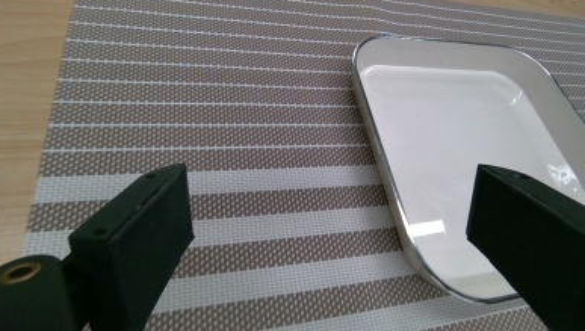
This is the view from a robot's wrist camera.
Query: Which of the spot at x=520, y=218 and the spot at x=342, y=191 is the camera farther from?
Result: the spot at x=342, y=191
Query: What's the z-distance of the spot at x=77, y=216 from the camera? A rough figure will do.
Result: 5 in
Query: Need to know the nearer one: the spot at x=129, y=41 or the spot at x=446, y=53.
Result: the spot at x=129, y=41
